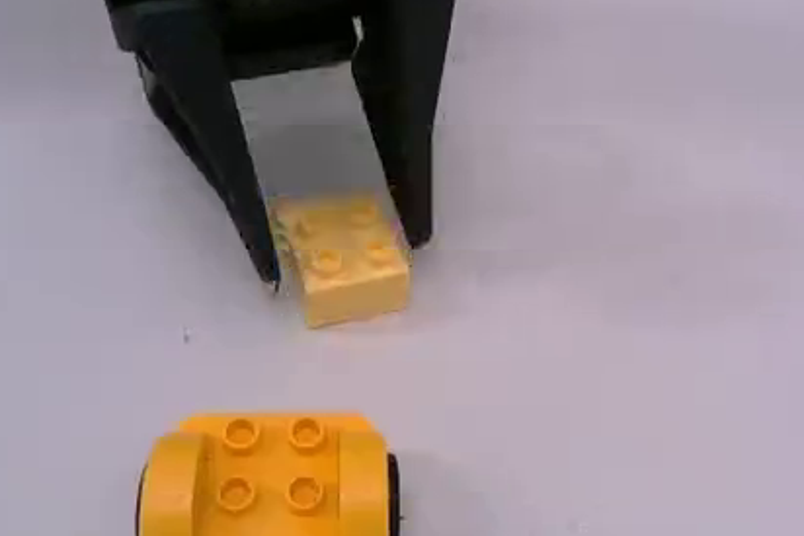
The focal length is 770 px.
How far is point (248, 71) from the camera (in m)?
0.257
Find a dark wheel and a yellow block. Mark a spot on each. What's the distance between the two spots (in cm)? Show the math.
Dark wheel: at (395, 472), depth ≈ 19.0 cm
Yellow block: at (342, 248), depth ≈ 23.5 cm
Gap across the image ≈ 6.3 cm
Depth gap = 23.5 - 19.0 = 4.5 cm
Distance = √(gap across the image² + depth gap²) = √(6.3² + 4.5²) = 7.7 cm
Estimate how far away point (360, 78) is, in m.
0.261
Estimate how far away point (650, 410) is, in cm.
23.7
